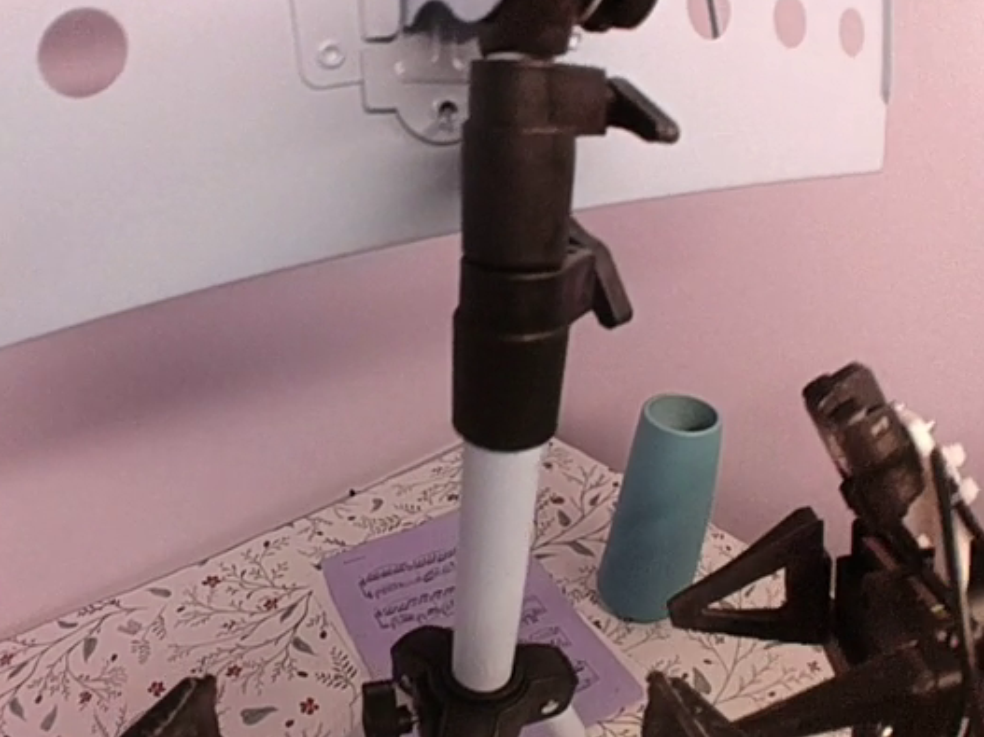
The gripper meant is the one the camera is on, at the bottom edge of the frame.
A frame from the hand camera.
1. Is the pole sitting left or right of the fingertips?
[A] right
[B] left
A
2. How far ahead of the fingertips, along the approach axis, is the pole?
[A] 3.6 cm
[B] 5.9 cm
B
